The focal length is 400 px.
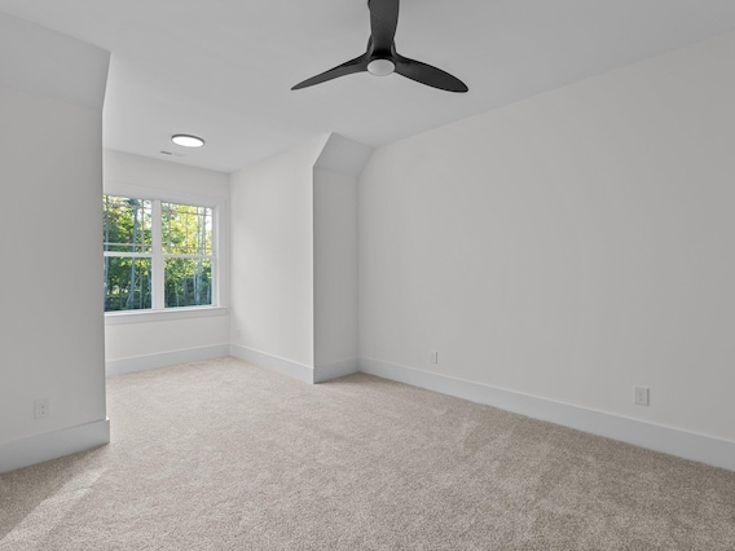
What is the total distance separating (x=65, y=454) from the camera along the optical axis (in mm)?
2450

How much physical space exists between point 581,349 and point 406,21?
97.2 inches

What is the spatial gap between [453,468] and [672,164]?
2321 millimetres

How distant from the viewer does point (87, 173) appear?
255cm

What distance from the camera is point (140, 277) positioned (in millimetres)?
4685

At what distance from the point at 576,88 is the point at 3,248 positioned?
12.6 ft

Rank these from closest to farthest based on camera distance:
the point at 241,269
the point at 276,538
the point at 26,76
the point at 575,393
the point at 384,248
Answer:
the point at 276,538 → the point at 26,76 → the point at 575,393 → the point at 384,248 → the point at 241,269

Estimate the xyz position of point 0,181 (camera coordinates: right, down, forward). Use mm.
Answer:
(-2099, -537, 2245)

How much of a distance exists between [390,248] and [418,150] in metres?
1.03

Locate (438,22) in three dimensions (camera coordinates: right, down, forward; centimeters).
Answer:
(39, -139, 217)

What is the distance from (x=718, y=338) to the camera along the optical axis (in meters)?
2.36

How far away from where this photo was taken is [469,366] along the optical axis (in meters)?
3.55

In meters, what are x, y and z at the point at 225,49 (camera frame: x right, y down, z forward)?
(-0.87, -1.39, 2.42)

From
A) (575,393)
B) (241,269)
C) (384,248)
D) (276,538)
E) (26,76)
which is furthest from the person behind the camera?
(241,269)

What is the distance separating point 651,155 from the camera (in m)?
2.57

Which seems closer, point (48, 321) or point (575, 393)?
point (48, 321)

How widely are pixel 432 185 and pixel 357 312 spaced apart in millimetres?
1644

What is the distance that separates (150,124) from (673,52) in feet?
13.1

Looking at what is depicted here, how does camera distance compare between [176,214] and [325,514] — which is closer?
[325,514]

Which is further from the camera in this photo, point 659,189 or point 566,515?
point 659,189

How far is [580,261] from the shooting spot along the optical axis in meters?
2.90

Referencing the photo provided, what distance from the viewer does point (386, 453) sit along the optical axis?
251cm

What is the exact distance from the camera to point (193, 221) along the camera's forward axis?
5.13 metres
